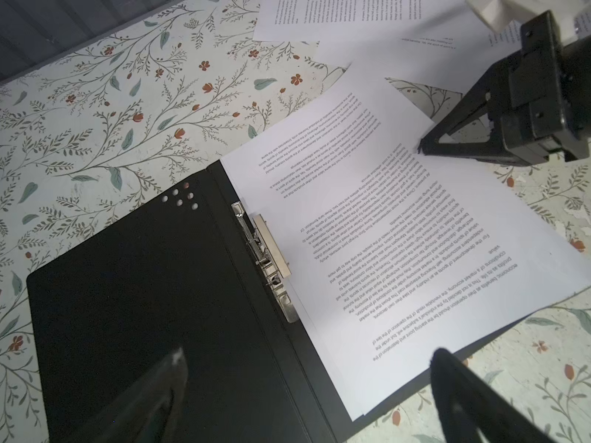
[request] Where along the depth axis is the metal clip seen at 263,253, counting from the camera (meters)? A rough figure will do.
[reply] Relative to the camera, the metal clip seen at 263,253 sits at a depth of 0.27 meters.
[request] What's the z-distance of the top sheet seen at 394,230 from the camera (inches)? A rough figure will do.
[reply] Seen from the camera, the top sheet seen at 394,230 lies at a depth of 10 inches.
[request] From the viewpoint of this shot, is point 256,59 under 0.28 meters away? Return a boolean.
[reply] False
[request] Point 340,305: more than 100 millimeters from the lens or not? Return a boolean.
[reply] True
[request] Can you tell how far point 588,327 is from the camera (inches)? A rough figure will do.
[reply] Seen from the camera, point 588,327 lies at a depth of 8 inches.
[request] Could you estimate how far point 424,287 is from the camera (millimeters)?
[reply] The camera is separated from point 424,287 by 240 millimeters.
